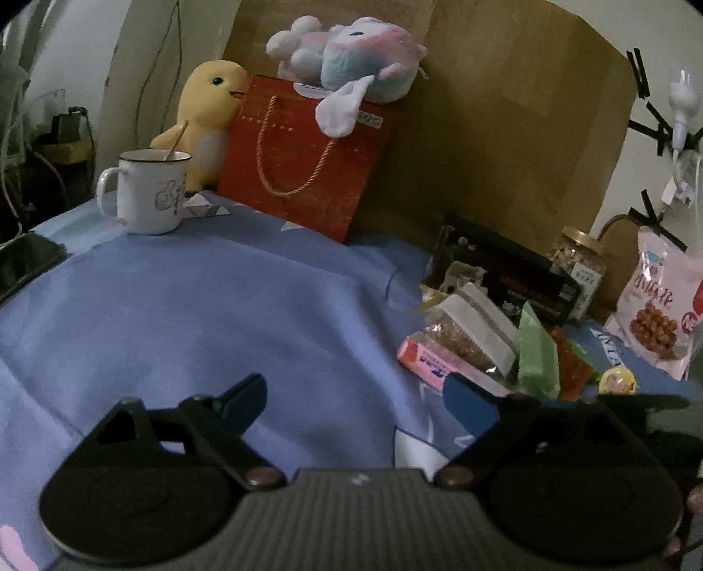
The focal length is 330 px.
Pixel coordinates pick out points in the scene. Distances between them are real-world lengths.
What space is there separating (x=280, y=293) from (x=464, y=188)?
1.212 ft

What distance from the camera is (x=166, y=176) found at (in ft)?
0.894

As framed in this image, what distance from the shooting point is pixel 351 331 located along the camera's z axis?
0.257 m

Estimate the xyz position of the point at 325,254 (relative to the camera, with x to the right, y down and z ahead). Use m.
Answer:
(-0.038, -0.054, 0.369)

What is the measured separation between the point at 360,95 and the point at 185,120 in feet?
0.821

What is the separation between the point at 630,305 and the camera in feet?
1.527

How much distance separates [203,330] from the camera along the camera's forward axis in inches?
8.17

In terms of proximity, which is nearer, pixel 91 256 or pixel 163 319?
pixel 163 319

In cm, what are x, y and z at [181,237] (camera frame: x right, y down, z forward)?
(-18.7, -6.7, 30.4)

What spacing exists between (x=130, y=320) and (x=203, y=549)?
205 millimetres

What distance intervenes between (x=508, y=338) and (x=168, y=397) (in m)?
0.256

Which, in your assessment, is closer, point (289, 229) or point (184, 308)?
point (184, 308)

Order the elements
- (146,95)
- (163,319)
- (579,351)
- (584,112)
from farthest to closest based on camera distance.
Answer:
1. (146,95)
2. (584,112)
3. (579,351)
4. (163,319)

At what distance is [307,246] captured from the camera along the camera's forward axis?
0.374 m

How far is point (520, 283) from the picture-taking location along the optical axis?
0.356m

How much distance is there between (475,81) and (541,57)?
5.29 inches

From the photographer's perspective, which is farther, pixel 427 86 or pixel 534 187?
pixel 534 187

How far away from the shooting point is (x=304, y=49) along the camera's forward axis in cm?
32.5

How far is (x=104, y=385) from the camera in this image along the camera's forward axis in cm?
14.0

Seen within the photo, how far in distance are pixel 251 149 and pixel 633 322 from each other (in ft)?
2.314

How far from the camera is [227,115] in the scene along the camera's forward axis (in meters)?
0.370

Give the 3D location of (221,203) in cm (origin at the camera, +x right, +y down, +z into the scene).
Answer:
(-18.4, -13.1, 39.7)

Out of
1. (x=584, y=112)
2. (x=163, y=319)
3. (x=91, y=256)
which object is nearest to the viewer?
(x=163, y=319)
